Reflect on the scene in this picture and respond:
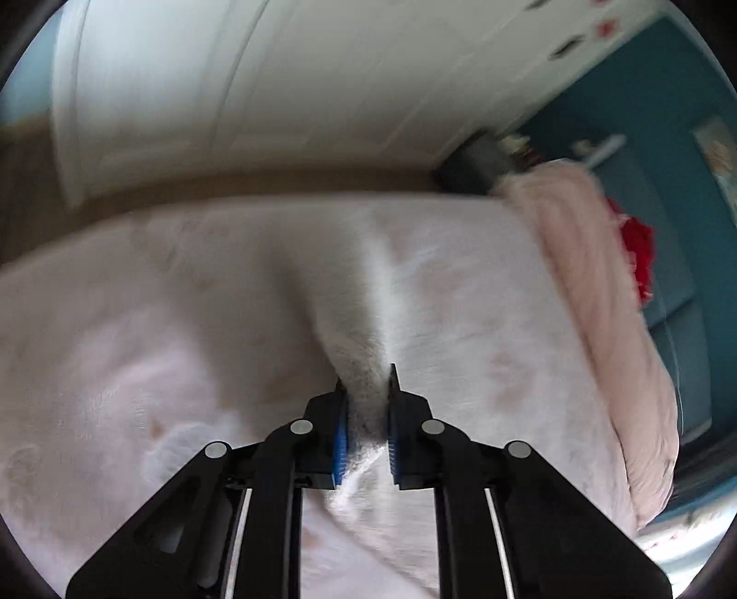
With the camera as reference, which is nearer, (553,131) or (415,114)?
(415,114)

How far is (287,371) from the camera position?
140mm

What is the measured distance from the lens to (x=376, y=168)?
117.7 centimetres

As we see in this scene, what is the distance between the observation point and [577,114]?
1.016m

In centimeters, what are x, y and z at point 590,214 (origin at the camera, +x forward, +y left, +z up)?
(53.8, -57.5, 22.0)

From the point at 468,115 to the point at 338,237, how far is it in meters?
1.275

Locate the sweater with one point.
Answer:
(363, 332)

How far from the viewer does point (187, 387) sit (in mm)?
101

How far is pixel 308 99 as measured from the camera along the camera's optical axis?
65.8cm

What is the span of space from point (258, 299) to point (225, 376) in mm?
48

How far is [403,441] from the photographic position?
0.074m

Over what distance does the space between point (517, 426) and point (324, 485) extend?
0.770 feet

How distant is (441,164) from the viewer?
1.356m

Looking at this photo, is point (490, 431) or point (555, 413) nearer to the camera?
point (490, 431)

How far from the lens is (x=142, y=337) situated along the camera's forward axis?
0.096 m

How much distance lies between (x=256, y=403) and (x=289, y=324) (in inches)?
1.90

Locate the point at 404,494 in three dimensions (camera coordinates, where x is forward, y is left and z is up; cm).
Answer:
(13.6, -2.2, -11.3)

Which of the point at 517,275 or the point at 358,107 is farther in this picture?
the point at 358,107
